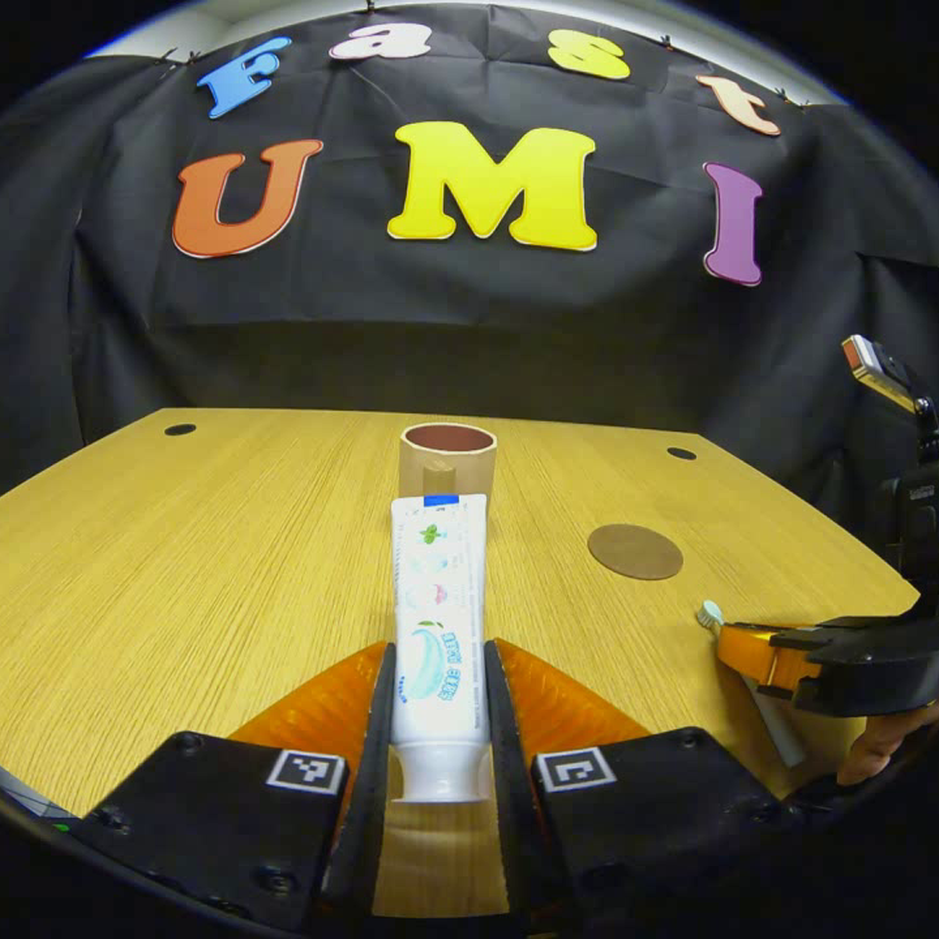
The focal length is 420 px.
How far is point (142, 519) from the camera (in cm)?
32.0
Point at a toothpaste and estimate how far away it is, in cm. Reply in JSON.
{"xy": [438, 725], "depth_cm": 10.3}
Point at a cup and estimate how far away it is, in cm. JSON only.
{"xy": [462, 461], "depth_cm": 27.3}
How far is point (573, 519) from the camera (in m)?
0.383
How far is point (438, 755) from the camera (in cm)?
9.5
